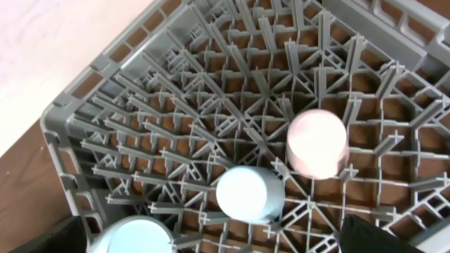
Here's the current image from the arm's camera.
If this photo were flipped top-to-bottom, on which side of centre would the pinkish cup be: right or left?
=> right
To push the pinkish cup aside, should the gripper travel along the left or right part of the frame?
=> right
